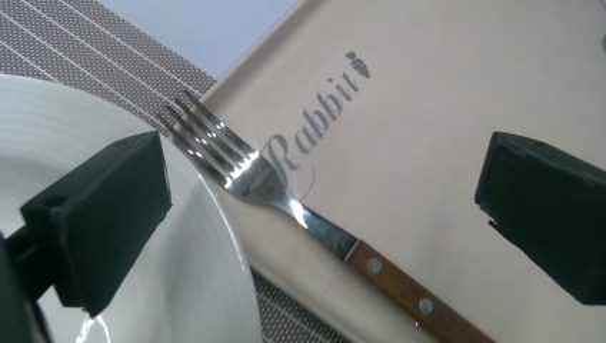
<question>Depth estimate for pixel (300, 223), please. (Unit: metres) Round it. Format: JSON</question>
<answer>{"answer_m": 0.15}</answer>
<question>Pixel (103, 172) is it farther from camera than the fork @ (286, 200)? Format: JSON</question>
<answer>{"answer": false}</answer>
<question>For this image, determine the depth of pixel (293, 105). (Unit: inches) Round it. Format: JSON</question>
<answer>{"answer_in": 7}</answer>
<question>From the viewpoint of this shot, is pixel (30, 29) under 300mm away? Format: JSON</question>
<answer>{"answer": true}</answer>
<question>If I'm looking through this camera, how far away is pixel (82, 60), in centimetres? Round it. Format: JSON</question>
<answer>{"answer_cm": 17}</answer>
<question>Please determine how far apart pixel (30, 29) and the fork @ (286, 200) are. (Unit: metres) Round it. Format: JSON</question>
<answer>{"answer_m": 0.17}</answer>
